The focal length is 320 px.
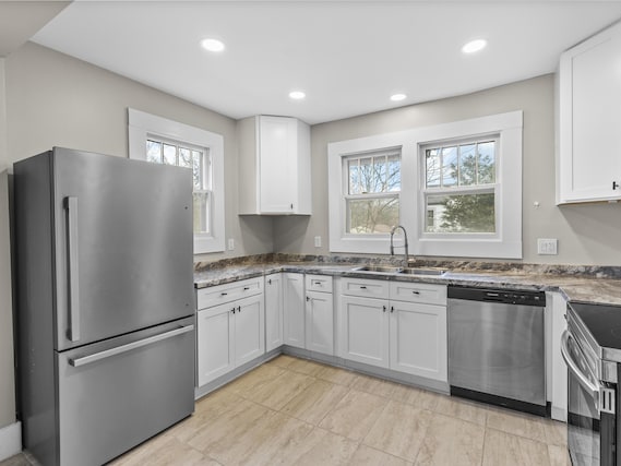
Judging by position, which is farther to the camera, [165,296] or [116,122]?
[116,122]

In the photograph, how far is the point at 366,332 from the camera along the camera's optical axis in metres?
2.77

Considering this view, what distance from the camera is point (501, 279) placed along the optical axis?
2305mm

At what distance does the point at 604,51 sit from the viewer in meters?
1.95

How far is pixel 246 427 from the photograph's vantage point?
2.10m

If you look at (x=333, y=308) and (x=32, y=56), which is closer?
(x=32, y=56)

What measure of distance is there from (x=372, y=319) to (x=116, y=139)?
8.16 feet

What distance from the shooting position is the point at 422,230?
316 cm

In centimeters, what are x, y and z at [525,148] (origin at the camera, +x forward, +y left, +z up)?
(262, -176, 69)

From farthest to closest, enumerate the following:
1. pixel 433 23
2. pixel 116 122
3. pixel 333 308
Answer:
pixel 333 308 → pixel 116 122 → pixel 433 23

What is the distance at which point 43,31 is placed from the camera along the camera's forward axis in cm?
195

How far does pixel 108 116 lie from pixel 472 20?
2529 millimetres

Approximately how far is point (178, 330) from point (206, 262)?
1138 mm

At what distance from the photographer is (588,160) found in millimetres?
2062

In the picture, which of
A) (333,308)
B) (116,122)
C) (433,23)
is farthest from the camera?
(333,308)

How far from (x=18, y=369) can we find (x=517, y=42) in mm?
3674

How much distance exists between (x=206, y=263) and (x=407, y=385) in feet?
6.90

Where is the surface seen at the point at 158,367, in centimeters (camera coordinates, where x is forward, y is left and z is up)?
(203, 94, -84)

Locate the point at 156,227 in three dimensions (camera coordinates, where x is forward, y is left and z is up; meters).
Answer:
(2.02, 0.95, 0.03)

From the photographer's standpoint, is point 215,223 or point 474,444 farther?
point 215,223

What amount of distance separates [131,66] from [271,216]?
82.9 inches

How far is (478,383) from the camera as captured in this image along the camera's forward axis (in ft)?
7.54

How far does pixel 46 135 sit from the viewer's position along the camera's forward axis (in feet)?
6.93
